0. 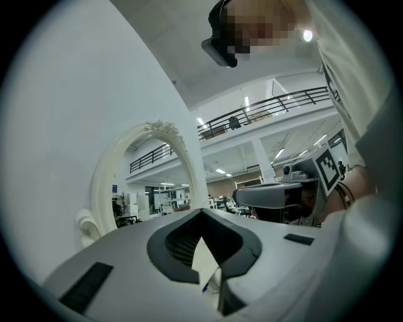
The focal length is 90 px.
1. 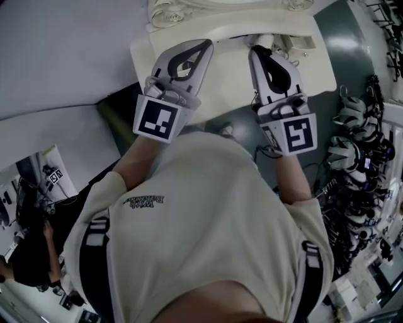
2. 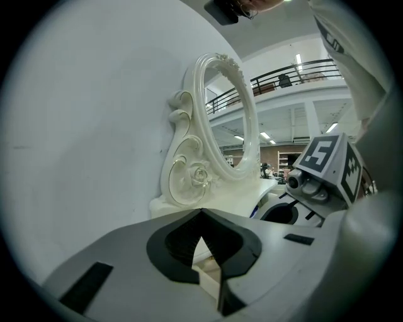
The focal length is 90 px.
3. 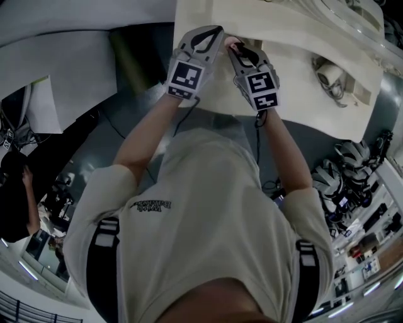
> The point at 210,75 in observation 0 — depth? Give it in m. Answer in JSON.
{"estimate_m": 3.07}
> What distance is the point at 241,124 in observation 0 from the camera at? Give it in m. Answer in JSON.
{"estimate_m": 2.98}
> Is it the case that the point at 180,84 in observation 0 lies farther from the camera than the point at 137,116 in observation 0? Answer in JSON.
{"estimate": true}
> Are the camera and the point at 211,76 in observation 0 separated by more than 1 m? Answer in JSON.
{"estimate": true}
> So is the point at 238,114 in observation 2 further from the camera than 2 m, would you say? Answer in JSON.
{"estimate": true}
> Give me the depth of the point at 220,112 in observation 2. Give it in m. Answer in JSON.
{"estimate_m": 3.25}
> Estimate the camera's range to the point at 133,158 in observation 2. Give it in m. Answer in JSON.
{"estimate_m": 0.19}
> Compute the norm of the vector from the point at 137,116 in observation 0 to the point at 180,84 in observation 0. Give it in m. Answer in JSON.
{"estimate_m": 4.38}
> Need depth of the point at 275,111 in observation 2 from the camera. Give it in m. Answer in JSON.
{"estimate_m": 2.12}
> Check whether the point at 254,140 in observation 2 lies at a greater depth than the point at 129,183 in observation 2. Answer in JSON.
{"estimate": true}
